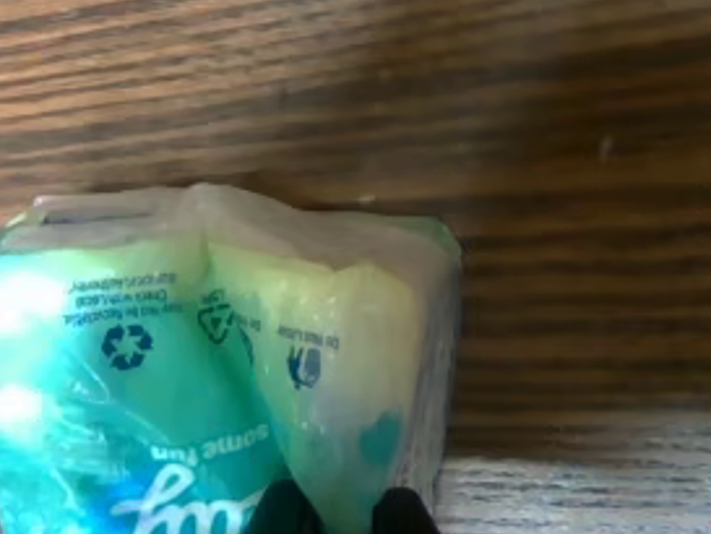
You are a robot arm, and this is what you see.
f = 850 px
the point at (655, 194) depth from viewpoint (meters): 0.09
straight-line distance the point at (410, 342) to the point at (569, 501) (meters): 0.04
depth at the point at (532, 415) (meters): 0.10
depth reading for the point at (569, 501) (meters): 0.11
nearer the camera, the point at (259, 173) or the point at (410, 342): point at (410, 342)
